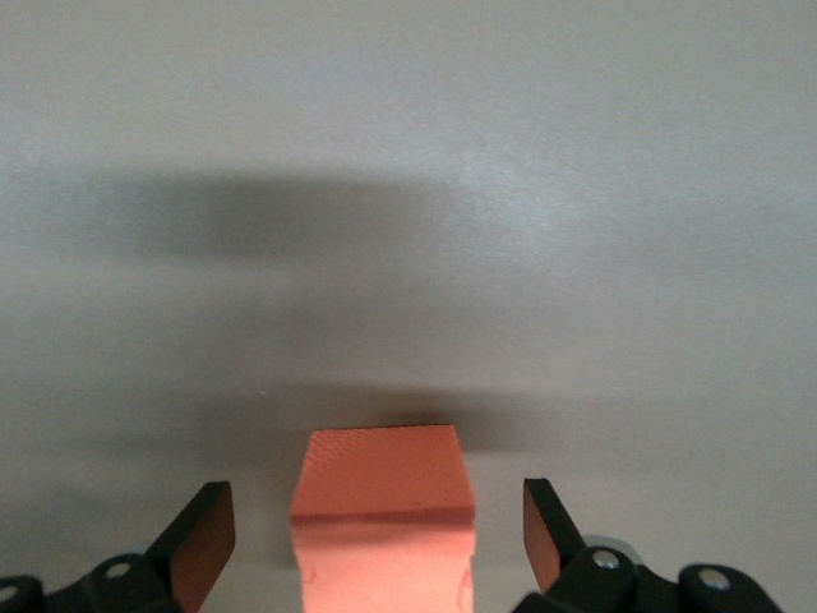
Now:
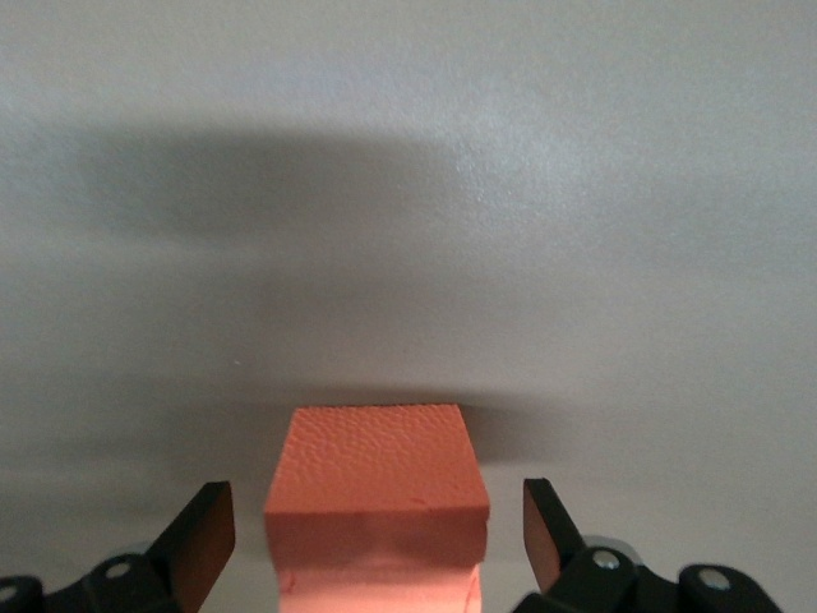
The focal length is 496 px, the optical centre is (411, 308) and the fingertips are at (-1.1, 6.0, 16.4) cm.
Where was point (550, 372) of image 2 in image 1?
[547, 377]
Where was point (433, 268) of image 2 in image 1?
[434, 289]
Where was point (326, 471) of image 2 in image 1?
[339, 481]
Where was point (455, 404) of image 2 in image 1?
[451, 421]
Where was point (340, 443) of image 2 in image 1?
[351, 459]
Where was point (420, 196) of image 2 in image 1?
[420, 227]
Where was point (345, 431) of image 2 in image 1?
[355, 448]
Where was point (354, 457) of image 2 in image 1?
[363, 470]
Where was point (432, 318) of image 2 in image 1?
[433, 331]
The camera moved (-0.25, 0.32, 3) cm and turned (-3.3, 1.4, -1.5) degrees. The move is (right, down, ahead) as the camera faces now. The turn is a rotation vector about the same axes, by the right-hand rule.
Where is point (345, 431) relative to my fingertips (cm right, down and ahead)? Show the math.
Match in image 1: (355, 448)
Lens distortion: small, but the shift is too small to rely on once the turn is undone
Depth by eye ≈ 16.5 cm
Right of the camera = (x - centre x) · depth / focal length = (345 - 411) · 16.5 / 496 = -2.2 cm
Down from the camera = (y - centre y) · depth / focal length = (431 - 308) · 16.5 / 496 = 4.1 cm
From the fingertips = (right, down, depth) - fingertips = (-2.2, 4.1, 16.5) - (-1.1, 6.0, 16.4) = (-1.1, -1.9, 0.1) cm
Between the fingers? no
